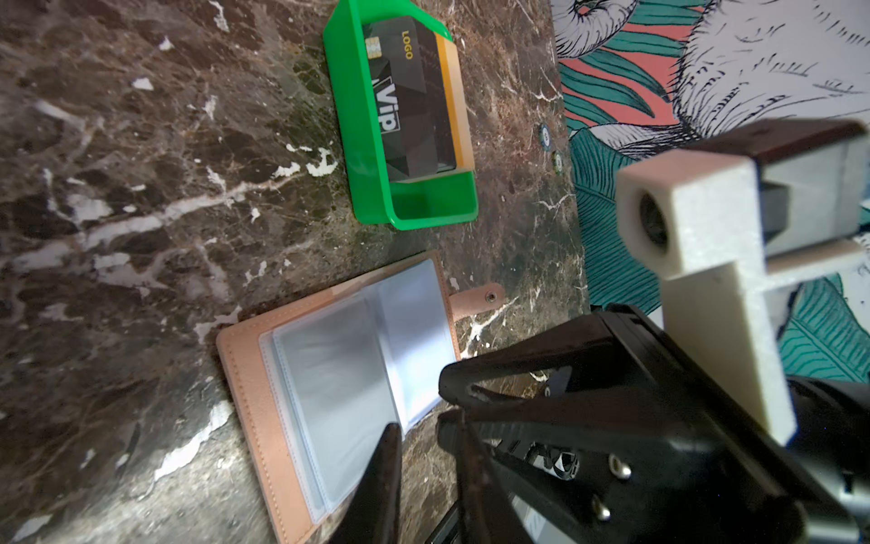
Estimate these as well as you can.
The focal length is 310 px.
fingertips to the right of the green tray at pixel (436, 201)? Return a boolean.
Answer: False
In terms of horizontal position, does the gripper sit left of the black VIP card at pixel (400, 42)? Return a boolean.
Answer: False
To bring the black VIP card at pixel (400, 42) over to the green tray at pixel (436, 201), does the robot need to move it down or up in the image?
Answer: Down
